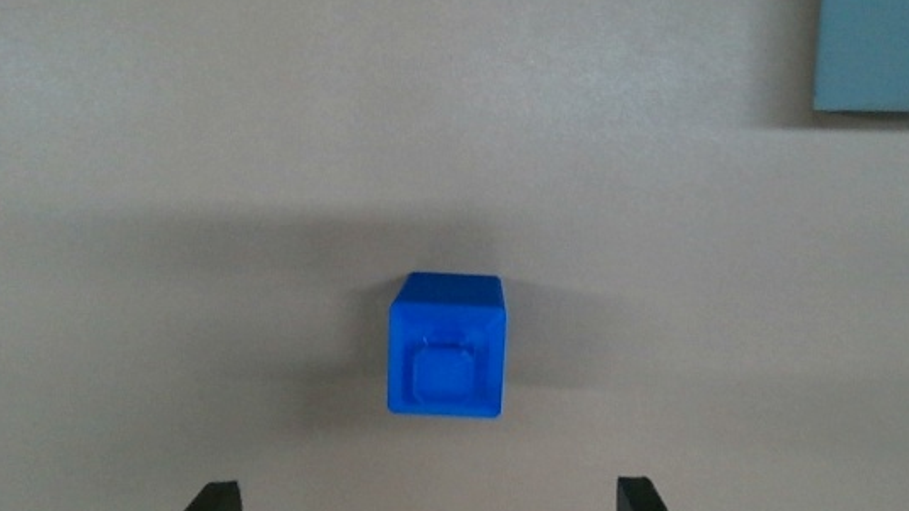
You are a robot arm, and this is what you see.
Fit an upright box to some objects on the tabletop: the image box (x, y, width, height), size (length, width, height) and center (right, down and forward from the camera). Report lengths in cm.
- blue cube: [388, 272, 118, 146], [4.6, 4.4, 7.3], [-0.2, 3.3, 28.3] cm

